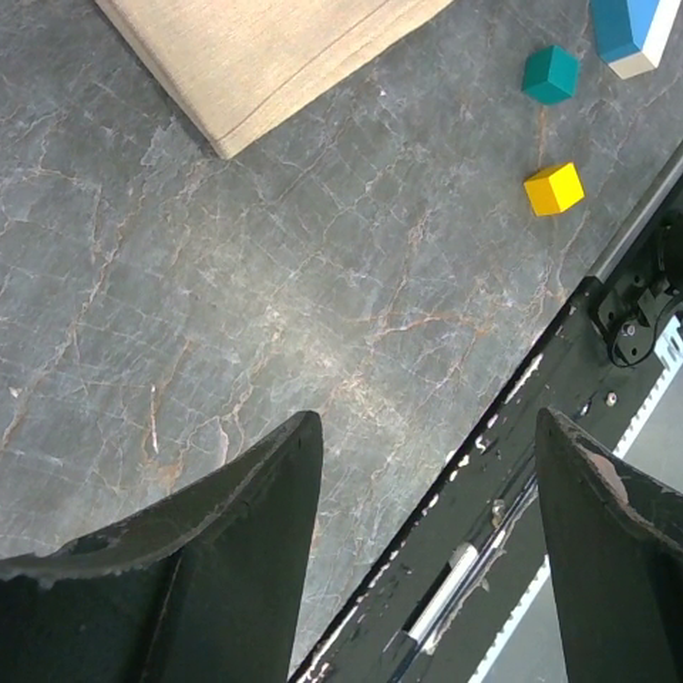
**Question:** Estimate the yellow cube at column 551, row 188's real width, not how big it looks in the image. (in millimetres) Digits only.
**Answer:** 34

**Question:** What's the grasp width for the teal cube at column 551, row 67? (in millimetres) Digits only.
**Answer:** 34

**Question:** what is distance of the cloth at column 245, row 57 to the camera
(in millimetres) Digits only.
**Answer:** 305

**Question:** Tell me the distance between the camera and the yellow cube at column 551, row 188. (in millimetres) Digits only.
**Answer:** 403

